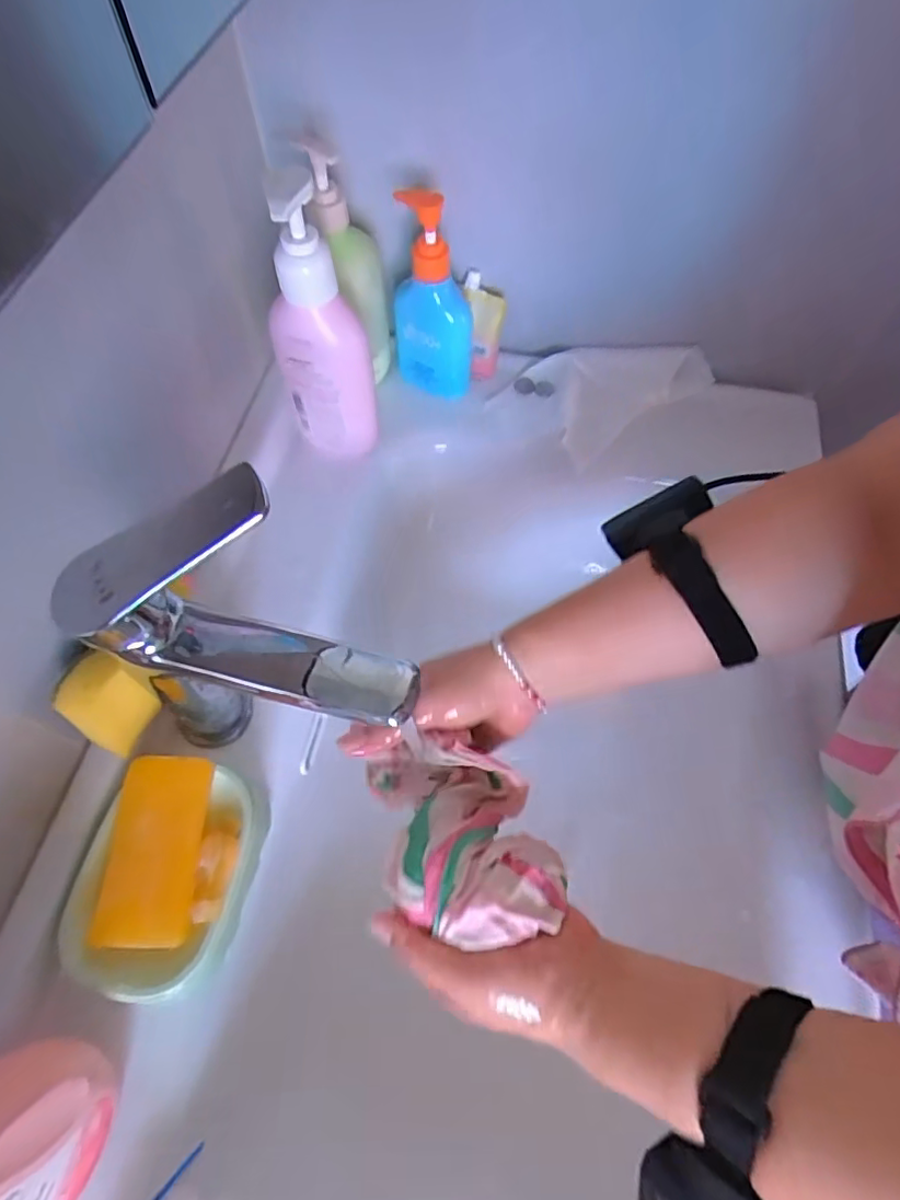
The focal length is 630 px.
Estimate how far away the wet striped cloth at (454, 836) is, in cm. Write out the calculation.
Endpoints: (463, 747), (464, 952)
Actual span: about 12.5 cm
Apparent span = sqrt((464 - 463)^2 + (952 - 747)^2) = 205 px
Distance = focal length * actual span / apparent span = 630 * 12.5 / 205 = 38.4 cm
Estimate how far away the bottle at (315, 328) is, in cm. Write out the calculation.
Endpoints: (265, 174), (359, 456)
Actual span: about 22.3 cm
Apparent span = sqrt((359 - 265)^2 + (456 - 174)^2) = 297 px
Distance = focal length * actual span / apparent span = 630 * 22.3 / 297 = 47.3 cm
